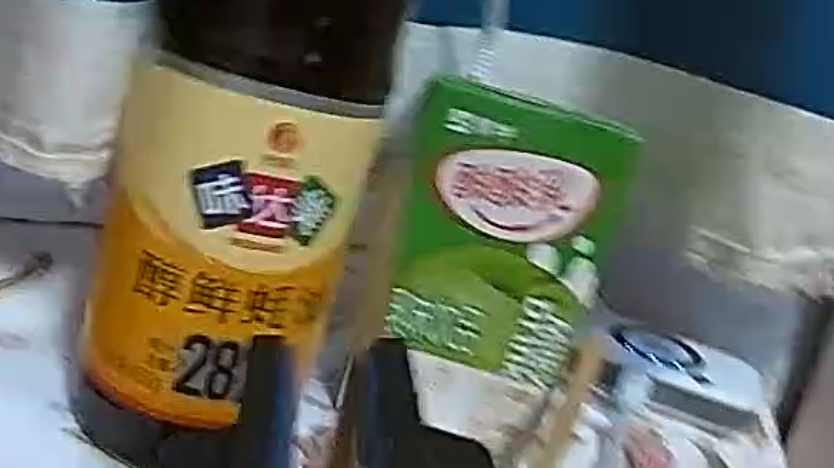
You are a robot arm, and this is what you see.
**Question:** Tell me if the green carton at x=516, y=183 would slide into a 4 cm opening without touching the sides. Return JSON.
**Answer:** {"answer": false}

